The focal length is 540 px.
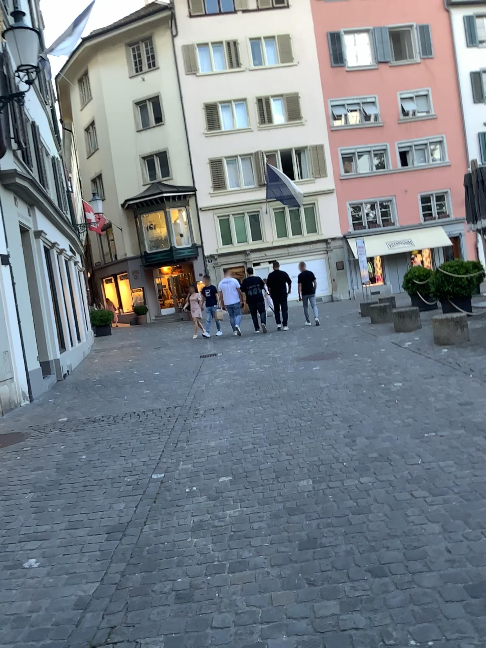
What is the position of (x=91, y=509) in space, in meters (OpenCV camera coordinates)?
(-0.96, 1.23, 3.45)

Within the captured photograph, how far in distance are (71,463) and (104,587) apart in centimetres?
210

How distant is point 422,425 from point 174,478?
1901 millimetres

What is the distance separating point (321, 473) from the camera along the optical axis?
3453mm

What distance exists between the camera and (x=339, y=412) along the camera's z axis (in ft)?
15.7

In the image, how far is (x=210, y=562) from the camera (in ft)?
8.40

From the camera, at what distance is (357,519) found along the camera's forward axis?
9.01ft

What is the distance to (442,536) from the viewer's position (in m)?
2.46

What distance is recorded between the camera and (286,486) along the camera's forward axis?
3.35 meters

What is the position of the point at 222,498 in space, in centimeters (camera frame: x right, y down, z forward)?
(-12, 111, 331)

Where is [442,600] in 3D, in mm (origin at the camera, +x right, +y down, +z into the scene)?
(748, 1053, 2008)

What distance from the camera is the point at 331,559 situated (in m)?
2.40

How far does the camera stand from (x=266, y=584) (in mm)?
2291

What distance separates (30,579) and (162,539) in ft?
2.17

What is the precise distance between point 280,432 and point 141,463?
116cm

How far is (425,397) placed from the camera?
4793 mm
